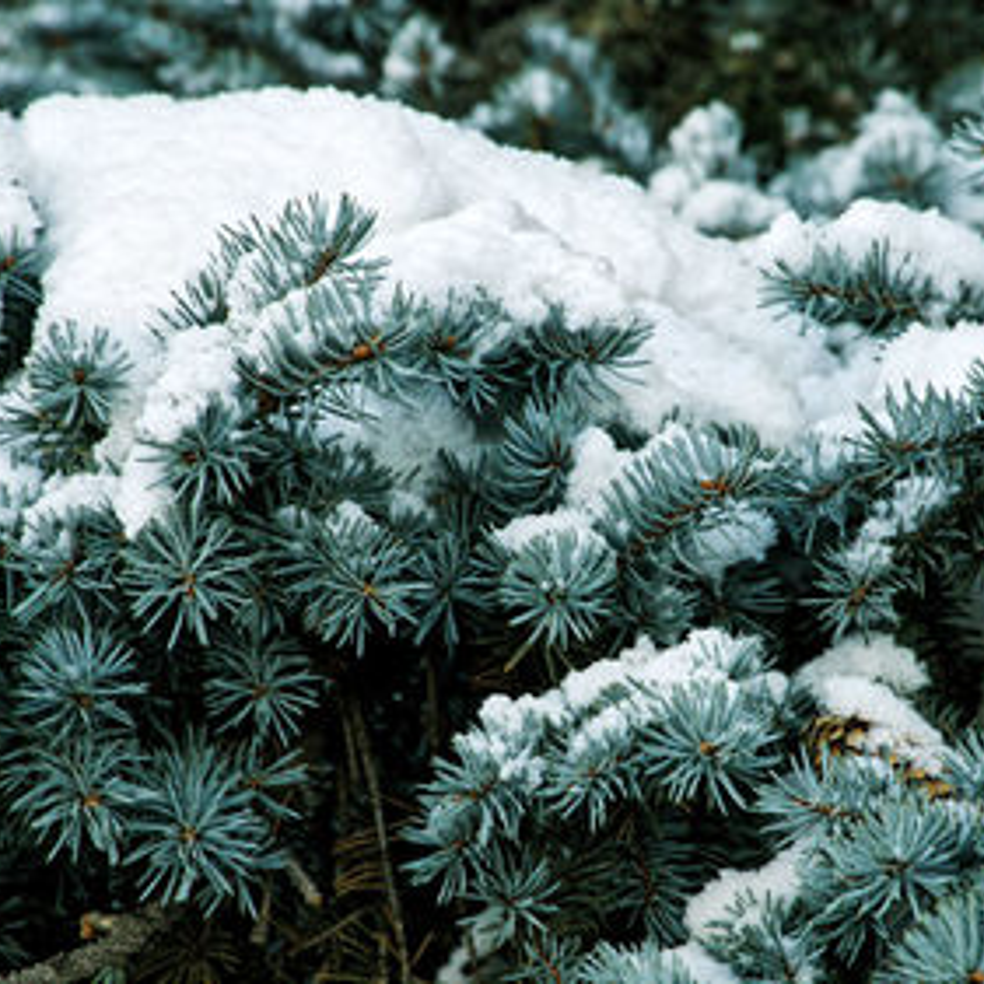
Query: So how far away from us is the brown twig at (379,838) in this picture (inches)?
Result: Around 26.4 inches
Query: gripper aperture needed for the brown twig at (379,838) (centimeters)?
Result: Around 0.4 centimeters
